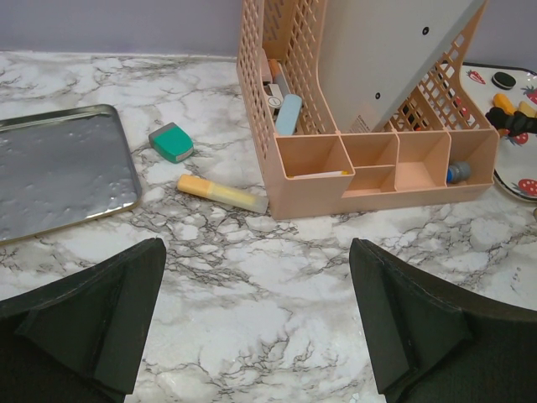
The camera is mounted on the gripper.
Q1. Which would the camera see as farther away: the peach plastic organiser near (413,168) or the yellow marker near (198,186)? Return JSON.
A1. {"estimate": "peach plastic organiser"}

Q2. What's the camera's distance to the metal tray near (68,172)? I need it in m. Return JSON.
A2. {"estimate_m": 0.417}

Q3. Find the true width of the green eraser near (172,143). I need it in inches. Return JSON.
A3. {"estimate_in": 2.2}

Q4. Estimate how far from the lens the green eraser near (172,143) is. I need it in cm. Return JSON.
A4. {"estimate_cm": 44.7}

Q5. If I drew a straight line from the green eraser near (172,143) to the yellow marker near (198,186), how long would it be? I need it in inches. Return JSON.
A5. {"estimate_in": 3.2}

